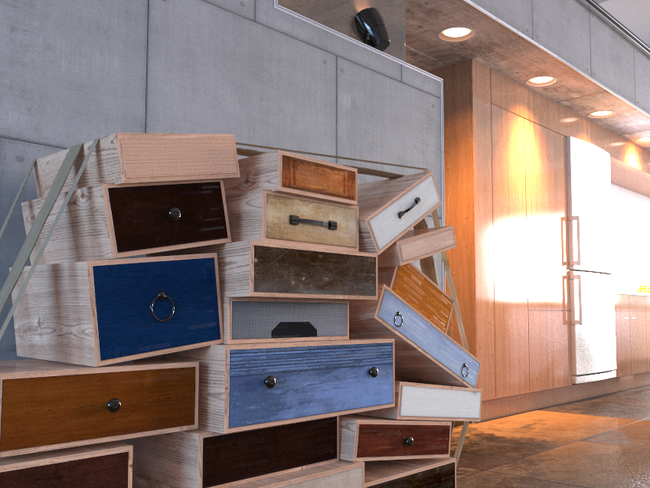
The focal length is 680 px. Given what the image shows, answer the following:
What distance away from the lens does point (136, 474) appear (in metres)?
1.96

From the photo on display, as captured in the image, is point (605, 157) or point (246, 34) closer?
point (246, 34)

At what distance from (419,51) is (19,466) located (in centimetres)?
423

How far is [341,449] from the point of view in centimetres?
213

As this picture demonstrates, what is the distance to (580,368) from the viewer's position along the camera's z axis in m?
5.99

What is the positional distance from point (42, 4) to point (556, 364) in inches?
192

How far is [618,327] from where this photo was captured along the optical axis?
680 centimetres

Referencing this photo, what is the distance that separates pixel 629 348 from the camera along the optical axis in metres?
6.99

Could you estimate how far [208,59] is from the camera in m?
2.75

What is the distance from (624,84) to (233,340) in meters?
5.37

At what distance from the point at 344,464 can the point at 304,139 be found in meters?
1.55

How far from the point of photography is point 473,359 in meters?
2.64

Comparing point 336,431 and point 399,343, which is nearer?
point 336,431

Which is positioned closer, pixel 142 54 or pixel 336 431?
pixel 336 431

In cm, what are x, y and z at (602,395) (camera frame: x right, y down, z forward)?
(272, 149, 646)

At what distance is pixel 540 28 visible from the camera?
16.0 ft

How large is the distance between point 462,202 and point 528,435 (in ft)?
5.73

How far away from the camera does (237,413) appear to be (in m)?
1.79

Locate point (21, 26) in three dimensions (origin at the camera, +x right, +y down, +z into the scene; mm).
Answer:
(-960, -688, 2234)

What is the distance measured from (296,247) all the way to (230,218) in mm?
216

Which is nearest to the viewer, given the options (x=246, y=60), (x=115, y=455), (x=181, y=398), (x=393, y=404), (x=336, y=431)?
(x=115, y=455)

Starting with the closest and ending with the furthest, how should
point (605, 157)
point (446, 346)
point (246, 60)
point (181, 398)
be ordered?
point (181, 398) < point (446, 346) < point (246, 60) < point (605, 157)

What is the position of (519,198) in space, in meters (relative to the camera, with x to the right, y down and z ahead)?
(1.59, -0.37, 5.48)
